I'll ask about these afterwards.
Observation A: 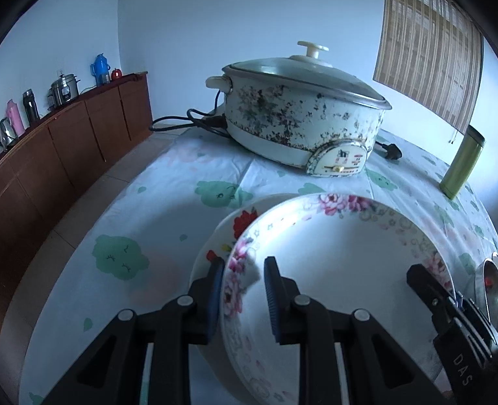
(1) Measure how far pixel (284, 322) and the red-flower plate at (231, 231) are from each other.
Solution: 3 inches
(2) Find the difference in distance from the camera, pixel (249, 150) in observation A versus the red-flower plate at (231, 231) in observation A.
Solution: 6 inches
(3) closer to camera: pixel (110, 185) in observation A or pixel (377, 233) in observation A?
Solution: Pixel (377, 233) in observation A
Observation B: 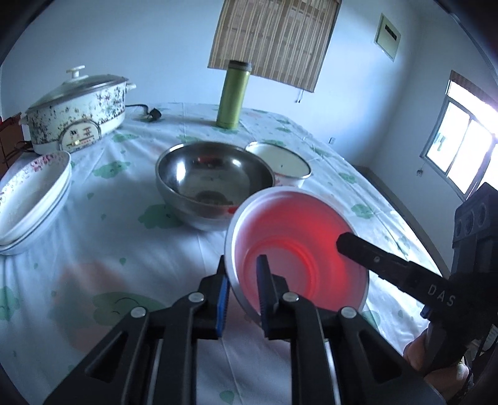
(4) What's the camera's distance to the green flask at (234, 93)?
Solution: 16 inches
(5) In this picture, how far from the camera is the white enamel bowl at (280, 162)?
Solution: 13 inches
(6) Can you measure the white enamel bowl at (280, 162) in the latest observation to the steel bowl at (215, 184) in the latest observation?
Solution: 6 inches
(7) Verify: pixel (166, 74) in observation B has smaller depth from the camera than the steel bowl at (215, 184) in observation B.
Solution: No
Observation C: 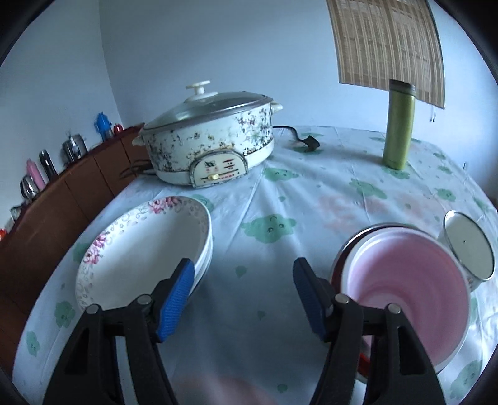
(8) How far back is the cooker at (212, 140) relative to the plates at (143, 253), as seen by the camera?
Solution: 2 inches
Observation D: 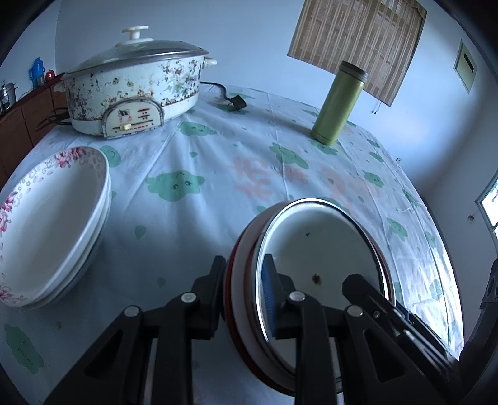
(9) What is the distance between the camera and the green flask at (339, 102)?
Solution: 11 inches
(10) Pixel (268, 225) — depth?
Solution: 4 inches
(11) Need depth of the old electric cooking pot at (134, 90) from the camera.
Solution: 7 inches
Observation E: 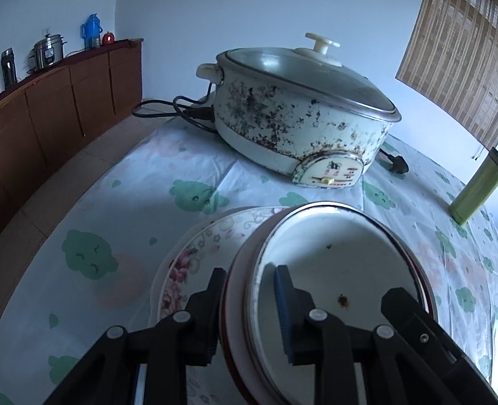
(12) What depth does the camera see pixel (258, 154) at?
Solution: 11 inches
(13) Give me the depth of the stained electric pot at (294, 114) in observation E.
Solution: 8 inches
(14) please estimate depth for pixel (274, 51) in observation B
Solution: 52 inches
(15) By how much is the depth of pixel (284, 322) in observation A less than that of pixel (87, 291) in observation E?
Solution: 3 inches
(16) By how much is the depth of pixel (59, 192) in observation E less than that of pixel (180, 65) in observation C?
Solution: 8 inches
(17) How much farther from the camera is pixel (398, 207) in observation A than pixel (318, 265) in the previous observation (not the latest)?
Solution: 4 inches
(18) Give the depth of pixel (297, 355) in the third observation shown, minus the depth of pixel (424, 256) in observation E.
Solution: -5 inches
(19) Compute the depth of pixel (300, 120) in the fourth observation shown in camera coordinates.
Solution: 16 inches
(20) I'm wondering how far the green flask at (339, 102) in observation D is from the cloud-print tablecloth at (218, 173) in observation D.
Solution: 11 inches
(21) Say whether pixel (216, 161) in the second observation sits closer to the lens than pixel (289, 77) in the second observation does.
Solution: Yes
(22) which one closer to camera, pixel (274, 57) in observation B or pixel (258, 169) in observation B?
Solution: Pixel (258, 169) in observation B
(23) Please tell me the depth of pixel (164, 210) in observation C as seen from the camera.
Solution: 9 inches
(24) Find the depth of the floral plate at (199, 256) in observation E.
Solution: 6 inches
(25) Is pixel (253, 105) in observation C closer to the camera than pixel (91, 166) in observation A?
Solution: Yes
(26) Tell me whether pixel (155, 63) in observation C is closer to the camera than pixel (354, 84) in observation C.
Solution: No
